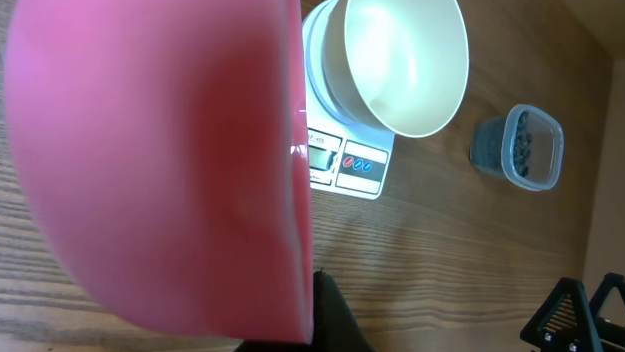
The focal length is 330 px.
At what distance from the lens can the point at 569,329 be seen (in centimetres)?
31.6

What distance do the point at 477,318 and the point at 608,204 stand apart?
0.481m

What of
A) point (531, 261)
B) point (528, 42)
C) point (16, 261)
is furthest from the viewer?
point (531, 261)

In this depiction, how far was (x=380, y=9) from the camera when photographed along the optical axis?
1.119 feet

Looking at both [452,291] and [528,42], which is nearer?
[452,291]

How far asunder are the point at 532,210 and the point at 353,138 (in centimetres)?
49.2

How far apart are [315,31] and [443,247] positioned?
0.372 metres

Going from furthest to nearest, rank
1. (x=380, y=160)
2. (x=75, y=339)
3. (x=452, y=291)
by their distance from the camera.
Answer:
(x=452, y=291) > (x=380, y=160) > (x=75, y=339)

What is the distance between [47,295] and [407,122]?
361mm

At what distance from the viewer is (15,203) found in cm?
23.9

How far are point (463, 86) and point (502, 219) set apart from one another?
353mm

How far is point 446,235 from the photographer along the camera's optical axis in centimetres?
50.7

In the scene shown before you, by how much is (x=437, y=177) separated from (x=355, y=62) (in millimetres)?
235

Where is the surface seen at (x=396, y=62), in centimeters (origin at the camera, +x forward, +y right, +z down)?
(37.6, 9.7, -13.2)

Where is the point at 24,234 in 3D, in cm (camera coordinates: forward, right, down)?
(24.4, -22.0, 4.5)

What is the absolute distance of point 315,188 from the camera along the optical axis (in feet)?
1.177

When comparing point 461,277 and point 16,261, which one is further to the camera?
point 461,277

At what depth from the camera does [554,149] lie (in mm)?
540

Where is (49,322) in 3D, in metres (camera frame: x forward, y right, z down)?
(0.255, -0.210, 0.117)

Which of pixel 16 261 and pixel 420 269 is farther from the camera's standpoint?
pixel 420 269

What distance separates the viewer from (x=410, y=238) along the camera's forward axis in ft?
1.526

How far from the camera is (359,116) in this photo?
1.017ft

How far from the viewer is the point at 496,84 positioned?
55.6 cm
